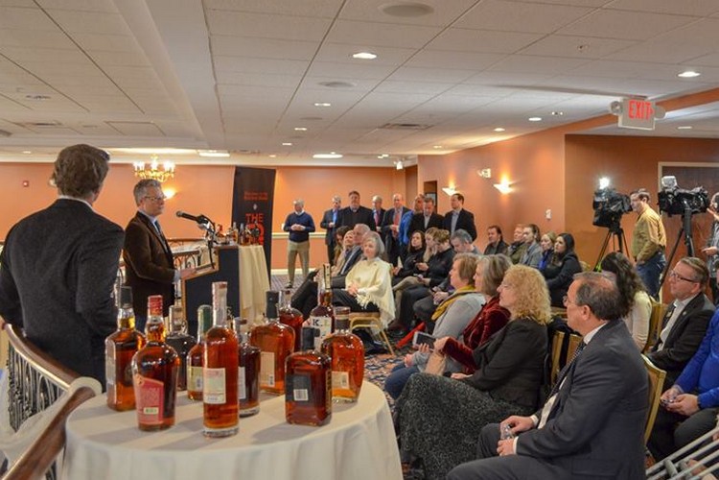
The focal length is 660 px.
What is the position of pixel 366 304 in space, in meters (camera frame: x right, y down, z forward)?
(0.06, 0.57, 5.80)

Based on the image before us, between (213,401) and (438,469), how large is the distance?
1830 millimetres

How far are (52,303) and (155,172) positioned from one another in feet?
43.0

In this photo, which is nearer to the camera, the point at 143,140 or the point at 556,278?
the point at 556,278

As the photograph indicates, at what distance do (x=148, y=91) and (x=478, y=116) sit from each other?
3.81 m

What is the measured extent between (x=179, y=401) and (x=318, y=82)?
4629mm

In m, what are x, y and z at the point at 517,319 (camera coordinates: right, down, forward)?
(0.72, 0.36, 3.02)

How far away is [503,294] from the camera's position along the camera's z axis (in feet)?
10.2

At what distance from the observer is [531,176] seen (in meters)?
9.68

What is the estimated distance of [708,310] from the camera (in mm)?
3209

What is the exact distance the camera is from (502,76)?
18.4 ft

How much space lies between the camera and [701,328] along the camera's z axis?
3.18 metres

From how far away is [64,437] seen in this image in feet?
4.80

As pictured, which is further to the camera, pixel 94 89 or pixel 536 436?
pixel 94 89

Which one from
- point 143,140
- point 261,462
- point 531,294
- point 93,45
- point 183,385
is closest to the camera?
point 261,462

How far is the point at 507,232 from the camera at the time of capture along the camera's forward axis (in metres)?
10.5

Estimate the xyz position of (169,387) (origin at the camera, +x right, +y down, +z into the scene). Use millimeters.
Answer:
(-427, 330, 1487)

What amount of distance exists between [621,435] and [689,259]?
1665 mm

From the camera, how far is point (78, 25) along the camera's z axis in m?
4.48

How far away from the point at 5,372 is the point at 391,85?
450cm

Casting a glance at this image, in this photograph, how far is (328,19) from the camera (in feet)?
12.8

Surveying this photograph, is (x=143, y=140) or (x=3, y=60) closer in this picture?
(x=3, y=60)

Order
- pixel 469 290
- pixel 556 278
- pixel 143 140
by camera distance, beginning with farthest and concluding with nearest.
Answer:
1. pixel 143 140
2. pixel 556 278
3. pixel 469 290
